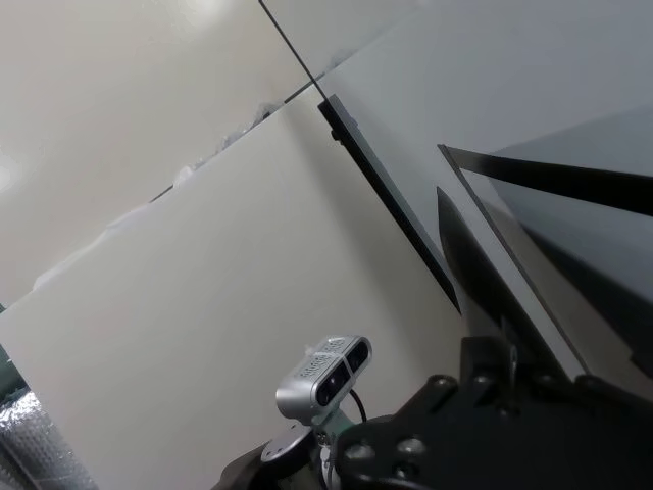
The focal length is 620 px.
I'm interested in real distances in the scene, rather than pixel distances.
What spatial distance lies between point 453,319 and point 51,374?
694 millimetres

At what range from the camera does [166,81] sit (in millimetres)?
1121

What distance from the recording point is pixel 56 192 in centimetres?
115.3

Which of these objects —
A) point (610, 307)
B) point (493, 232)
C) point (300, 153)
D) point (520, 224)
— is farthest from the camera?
point (300, 153)

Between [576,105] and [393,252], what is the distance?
0.848 metres

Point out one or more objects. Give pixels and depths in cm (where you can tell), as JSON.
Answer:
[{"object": "stand", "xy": [322, 438]}, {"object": "poster", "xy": [531, 296], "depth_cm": 41.7}]

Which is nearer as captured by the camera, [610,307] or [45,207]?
[610,307]

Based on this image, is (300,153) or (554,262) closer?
(554,262)

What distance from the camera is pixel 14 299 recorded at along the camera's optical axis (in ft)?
3.861

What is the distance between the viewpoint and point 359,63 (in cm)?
45.9

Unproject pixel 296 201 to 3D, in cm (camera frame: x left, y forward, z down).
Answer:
(6.5, 102.4, -8.6)

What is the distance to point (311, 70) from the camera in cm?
78.6

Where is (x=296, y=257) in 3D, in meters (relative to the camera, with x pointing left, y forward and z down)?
(0.066, 1.035, 0.007)

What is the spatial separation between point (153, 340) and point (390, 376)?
1.340ft

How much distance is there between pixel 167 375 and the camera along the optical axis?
106.3cm

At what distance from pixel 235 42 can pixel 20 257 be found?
566mm

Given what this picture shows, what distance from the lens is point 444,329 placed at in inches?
41.16

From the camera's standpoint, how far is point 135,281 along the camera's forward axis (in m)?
1.048
